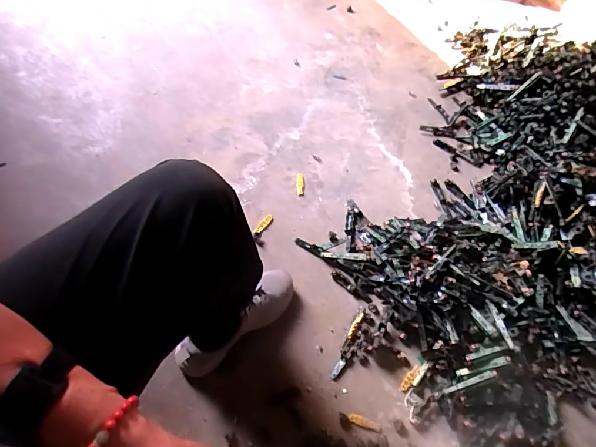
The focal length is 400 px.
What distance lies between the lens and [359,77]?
1143mm

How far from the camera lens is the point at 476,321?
31.28 inches

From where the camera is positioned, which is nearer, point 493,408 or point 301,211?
point 493,408

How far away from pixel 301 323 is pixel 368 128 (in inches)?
21.29

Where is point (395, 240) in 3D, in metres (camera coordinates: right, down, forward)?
(0.210, 0.036, 0.871)

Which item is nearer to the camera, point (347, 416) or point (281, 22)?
point (347, 416)

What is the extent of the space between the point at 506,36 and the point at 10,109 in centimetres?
134.2

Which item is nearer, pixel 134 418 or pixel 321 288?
pixel 134 418

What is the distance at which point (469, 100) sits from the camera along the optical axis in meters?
1.086

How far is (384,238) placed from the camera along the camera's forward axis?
88.2 cm

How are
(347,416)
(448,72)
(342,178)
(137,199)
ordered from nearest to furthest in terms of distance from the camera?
1. (137,199)
2. (347,416)
3. (342,178)
4. (448,72)

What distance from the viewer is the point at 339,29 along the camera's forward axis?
1230mm

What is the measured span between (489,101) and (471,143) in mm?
134

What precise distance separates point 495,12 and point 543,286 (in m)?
0.896

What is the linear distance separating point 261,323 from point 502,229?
56.4 cm

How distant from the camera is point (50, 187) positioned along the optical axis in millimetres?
938

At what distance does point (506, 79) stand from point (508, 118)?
0.117 metres

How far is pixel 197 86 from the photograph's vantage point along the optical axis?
3.598 ft

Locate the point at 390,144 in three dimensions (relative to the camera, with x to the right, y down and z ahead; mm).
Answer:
(243, -207, 1048)

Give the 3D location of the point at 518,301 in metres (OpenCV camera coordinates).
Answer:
(0.447, 0.156, 0.823)

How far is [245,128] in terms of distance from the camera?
40.57 inches

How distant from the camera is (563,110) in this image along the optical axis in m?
0.931

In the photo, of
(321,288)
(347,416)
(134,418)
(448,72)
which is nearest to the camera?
(134,418)
